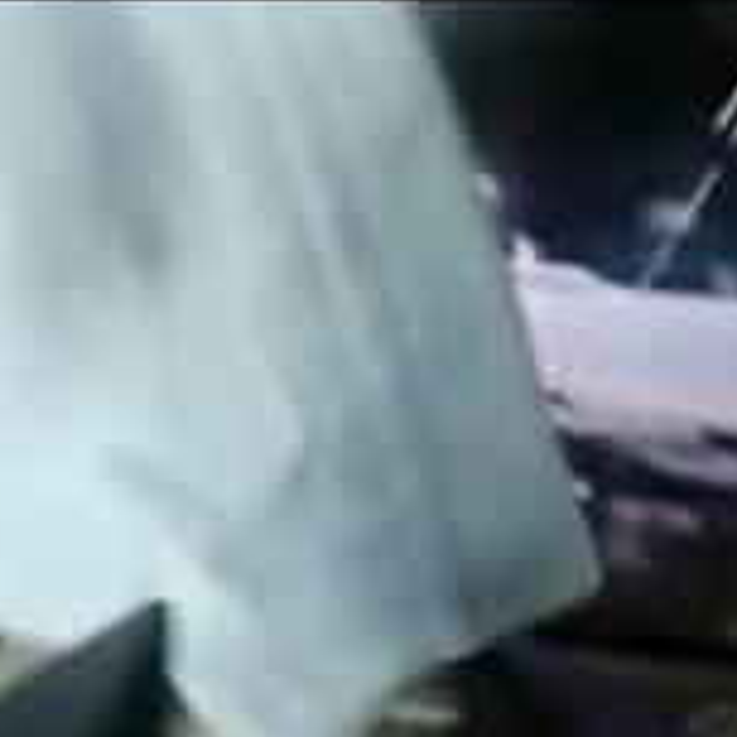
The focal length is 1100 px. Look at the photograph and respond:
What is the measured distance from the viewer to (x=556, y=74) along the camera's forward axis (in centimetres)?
15.2

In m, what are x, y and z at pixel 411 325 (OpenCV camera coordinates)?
(0.006, -0.006, 0.161)

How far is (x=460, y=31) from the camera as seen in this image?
154 mm

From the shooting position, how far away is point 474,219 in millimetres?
158

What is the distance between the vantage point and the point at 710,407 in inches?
6.78

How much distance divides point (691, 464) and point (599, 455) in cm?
1.5

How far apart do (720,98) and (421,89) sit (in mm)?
36

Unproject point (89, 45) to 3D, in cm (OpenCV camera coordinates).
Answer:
(-4.0, -4.6, 15.8)

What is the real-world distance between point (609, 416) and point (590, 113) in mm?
51

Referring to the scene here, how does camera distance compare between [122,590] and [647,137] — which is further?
[122,590]

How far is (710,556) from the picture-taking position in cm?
19.0

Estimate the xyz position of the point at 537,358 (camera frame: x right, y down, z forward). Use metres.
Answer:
(0.025, -0.001, 0.173)

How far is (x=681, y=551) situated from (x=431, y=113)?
8.8 cm

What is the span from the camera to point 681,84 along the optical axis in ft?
0.477

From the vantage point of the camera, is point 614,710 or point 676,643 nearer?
point 614,710

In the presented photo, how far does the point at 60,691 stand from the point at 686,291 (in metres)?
0.101

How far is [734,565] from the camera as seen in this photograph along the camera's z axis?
0.188 m

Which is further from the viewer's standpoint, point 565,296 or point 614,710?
point 565,296

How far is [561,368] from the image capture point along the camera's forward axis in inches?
7.11

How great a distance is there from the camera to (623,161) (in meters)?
0.155
